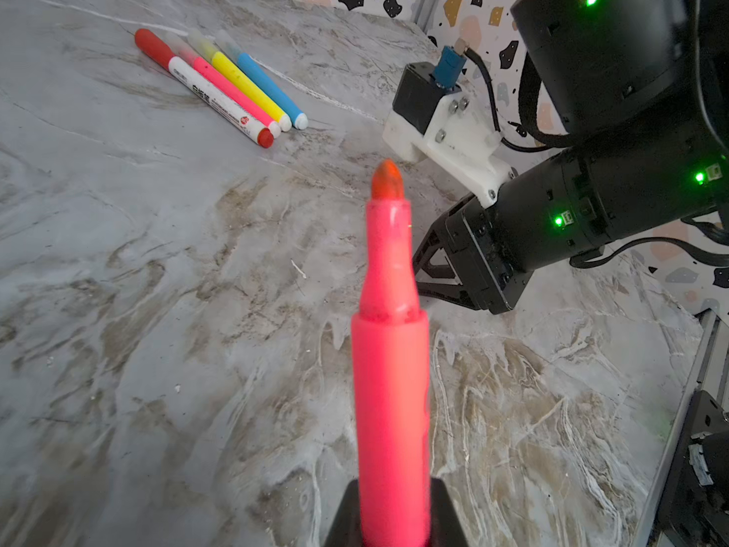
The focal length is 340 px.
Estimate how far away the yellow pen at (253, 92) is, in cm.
35.2
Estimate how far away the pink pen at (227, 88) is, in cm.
32.4
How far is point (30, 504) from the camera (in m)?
0.14
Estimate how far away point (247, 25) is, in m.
0.40
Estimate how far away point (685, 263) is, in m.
0.54
